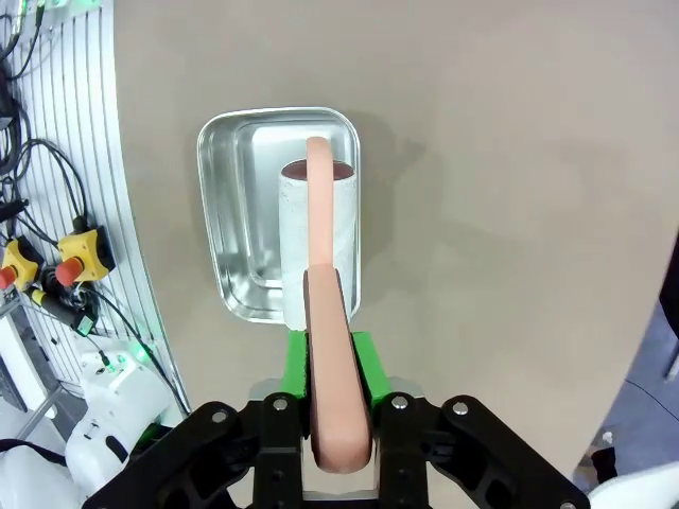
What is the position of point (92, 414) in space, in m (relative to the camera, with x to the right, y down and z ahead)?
(-0.443, 0.273, 0.550)

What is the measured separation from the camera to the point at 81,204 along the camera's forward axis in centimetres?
54.9

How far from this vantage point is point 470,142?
1.019ft

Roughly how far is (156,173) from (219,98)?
104 mm

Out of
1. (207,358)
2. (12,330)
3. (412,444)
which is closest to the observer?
(412,444)

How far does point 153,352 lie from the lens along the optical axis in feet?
2.166

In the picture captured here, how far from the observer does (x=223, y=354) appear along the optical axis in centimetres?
44.4

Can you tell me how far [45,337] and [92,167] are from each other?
0.497m

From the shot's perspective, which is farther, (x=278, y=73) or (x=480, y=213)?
(x=480, y=213)

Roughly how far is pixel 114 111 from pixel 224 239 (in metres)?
0.342

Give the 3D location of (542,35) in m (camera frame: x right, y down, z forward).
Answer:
(0.174, -0.195, 0.259)

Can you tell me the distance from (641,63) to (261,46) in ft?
1.171

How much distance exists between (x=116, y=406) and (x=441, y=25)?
2.417ft

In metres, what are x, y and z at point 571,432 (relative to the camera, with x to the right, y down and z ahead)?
(0.333, 0.247, 0.448)

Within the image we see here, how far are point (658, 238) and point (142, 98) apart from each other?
1.835 ft

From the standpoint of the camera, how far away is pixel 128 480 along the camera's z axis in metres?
0.071

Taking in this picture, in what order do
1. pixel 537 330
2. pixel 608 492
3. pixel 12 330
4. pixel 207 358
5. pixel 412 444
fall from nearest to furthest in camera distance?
pixel 412 444 → pixel 537 330 → pixel 207 358 → pixel 608 492 → pixel 12 330

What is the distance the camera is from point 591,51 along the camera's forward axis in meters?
0.255

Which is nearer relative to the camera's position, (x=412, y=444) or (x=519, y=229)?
(x=412, y=444)

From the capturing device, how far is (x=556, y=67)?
269 millimetres

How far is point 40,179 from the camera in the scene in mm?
540

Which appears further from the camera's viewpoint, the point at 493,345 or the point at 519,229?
the point at 493,345

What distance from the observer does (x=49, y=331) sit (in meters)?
0.705
